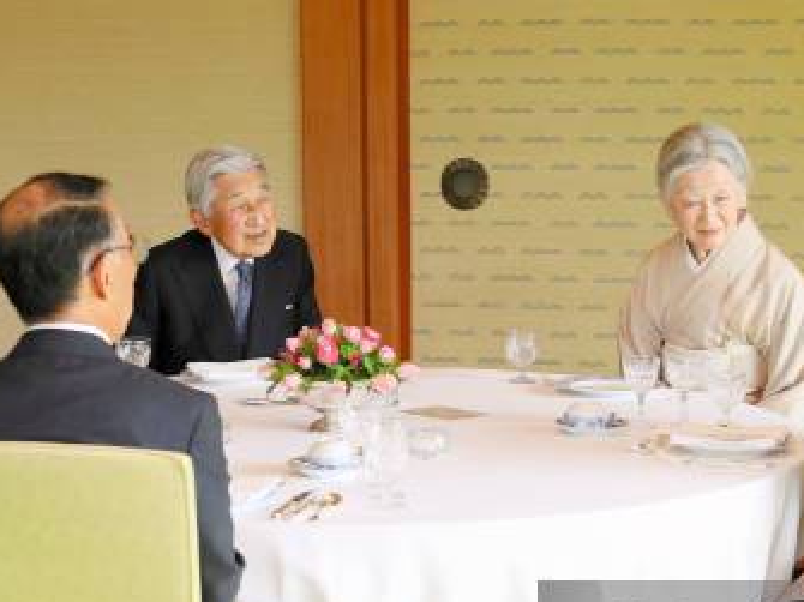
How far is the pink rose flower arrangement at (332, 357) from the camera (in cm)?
400.4
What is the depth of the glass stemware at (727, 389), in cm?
395.3
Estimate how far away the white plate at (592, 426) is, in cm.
399.6
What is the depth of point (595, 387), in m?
4.473
